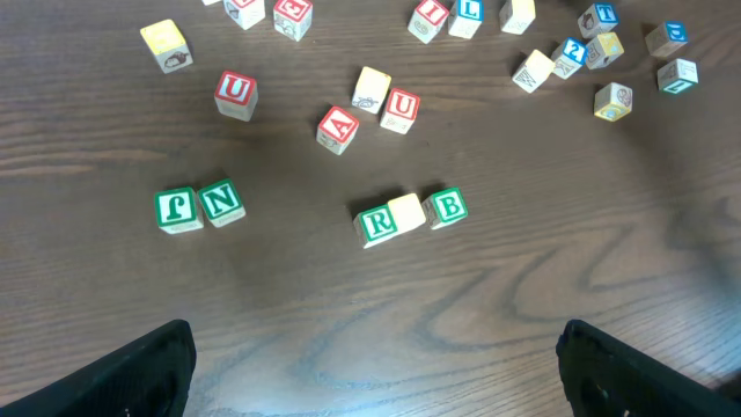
Ranked by vertical place in the image, with rank 1 nearest the top edge, which of the red-faced cube at pixel (235, 96) or the green cube at pixel (220, 200) has the higher-numbered rank?
=> the green cube
Which side should I shove the block at pixel (163, 36) from, right or left, so it slides out of the frame across the more distant side edge?
=> left
Which side should I shove the block at pixel (163, 36) from, right or left, so it slides out of the frame across the closer side edge?
=> right
Treated as a south-up map, would the red-faced cube at pixel (235, 96) lie to the south of the green cube at pixel (220, 200)?
=> yes
